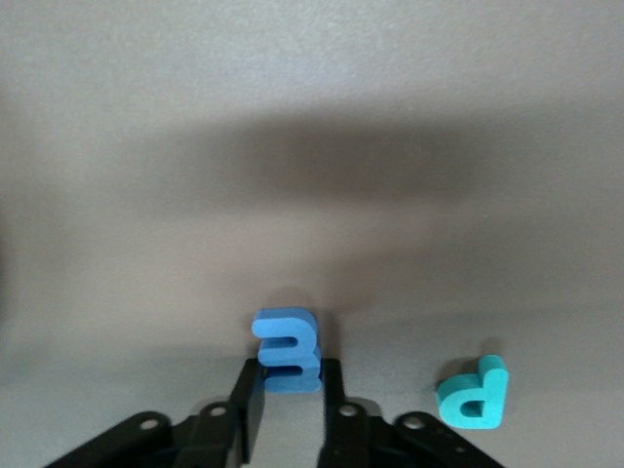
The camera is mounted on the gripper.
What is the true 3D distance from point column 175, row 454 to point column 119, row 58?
~4.7 in.
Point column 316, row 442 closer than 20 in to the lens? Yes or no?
Yes.
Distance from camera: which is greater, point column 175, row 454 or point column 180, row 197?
Point column 180, row 197.
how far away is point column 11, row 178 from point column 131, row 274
~2.1 in.
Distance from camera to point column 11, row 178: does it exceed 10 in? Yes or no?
No.
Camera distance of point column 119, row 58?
~4.6 in.
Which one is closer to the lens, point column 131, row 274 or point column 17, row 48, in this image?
Point column 17, row 48.
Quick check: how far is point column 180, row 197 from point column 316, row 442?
~5.0 in.
